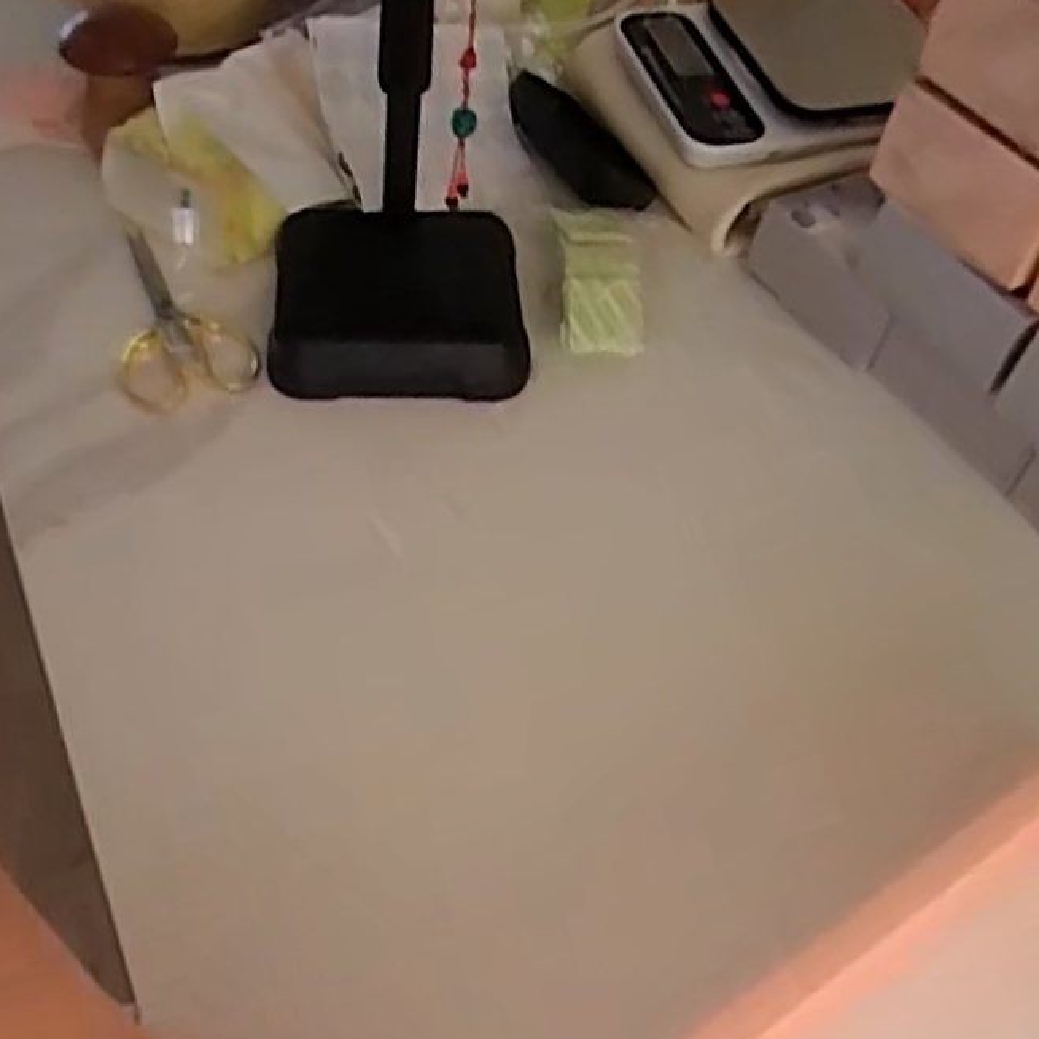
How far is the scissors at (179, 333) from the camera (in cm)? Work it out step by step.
Edge pixels: (126, 238), (260, 374)
Physical size across the view ≈ 9.5 cm
Size in the image = √((260 − 126)² + (374 − 238)²) = 191 px
Focal length ≈ 1140 px
Distance = focal length × physical size ÷ size in the image = 1140 × 9.5 ÷ 191 = 56.7 cm
